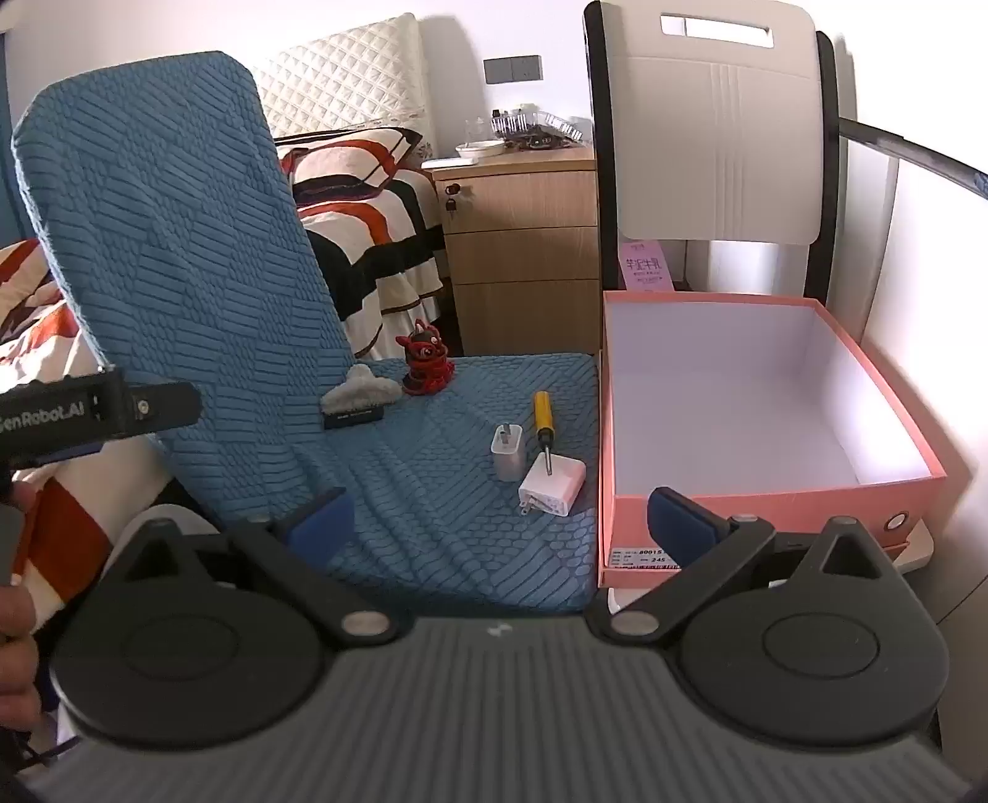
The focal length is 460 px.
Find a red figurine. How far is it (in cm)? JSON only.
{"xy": [427, 366], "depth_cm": 59.1}
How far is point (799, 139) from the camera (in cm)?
42.5
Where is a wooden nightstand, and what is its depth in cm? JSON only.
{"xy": [519, 248], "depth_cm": 110.7}
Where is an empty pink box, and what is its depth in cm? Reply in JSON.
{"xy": [772, 396], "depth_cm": 52.2}
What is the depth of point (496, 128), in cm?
113.3
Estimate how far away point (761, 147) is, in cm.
44.2
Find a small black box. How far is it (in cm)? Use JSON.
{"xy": [354, 419], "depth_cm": 57.9}
